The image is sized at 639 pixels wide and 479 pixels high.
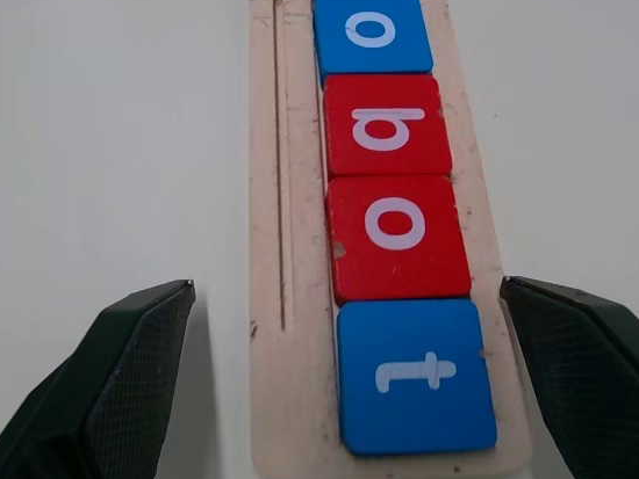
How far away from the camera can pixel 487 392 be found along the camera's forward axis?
0.087 meters

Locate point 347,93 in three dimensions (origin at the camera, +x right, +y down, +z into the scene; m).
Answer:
(0.007, -0.037, 0.116)

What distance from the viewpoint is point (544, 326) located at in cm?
8.3

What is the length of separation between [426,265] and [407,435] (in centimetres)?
3.4

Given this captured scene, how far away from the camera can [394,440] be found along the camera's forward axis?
0.271ft

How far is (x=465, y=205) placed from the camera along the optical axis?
0.111 m

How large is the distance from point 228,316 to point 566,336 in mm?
70

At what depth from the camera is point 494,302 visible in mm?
103

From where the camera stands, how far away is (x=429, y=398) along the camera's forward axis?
3.38 inches

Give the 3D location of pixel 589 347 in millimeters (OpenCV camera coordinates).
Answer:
(43, 17, 73)

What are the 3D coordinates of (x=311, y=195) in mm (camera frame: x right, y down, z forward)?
(-2, -10, 109)

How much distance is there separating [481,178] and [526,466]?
0.066 metres

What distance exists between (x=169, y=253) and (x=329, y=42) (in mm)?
69

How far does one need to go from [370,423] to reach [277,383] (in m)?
0.020

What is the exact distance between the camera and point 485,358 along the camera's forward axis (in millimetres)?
96

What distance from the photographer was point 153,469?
75mm

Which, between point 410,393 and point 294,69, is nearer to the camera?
point 410,393

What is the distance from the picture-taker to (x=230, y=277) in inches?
4.37

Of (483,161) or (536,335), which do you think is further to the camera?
(483,161)

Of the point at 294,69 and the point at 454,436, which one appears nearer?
the point at 454,436

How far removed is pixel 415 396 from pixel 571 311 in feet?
0.101
